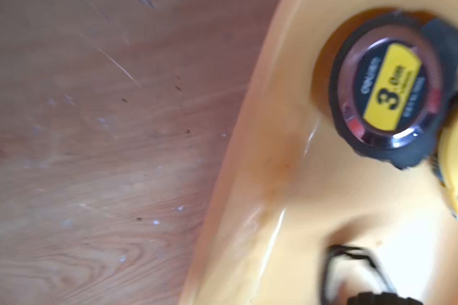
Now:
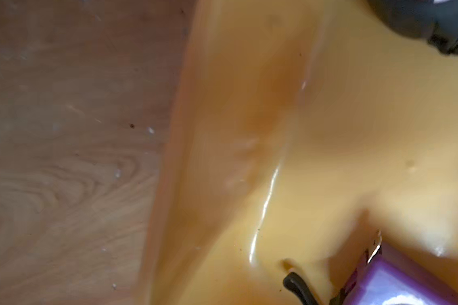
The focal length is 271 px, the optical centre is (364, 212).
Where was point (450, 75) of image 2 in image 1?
[407, 176]
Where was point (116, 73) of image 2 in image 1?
[127, 178]
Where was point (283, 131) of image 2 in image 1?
[273, 221]
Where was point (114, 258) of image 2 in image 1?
out of view
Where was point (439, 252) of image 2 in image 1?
out of view
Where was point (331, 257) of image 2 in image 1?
out of view
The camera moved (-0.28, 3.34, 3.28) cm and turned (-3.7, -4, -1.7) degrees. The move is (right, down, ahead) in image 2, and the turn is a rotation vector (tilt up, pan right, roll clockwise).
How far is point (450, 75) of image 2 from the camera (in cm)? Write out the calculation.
In image 1: (407, 176)
Lens distortion: small, but non-square pixels can throw off triangulation
Estimated depth ~ 13.8 cm
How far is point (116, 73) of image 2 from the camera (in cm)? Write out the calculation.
In image 1: (127, 178)
Lens distortion: small, but non-square pixels can throw off triangulation
Estimated depth ~ 14.2 cm
